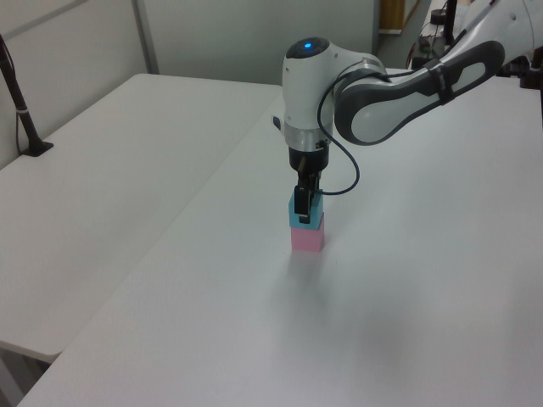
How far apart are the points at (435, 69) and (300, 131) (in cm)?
24.1
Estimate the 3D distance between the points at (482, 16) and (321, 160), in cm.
34.4
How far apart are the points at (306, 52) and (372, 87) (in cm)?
12.0
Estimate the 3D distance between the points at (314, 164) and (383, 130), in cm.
18.4
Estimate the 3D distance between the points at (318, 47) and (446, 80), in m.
0.201
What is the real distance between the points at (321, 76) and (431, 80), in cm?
16.9
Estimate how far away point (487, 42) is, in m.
0.743
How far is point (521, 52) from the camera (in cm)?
78.1
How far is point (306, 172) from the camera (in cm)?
94.8
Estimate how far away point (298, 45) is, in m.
0.833
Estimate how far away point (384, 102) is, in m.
0.761
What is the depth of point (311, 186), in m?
0.980
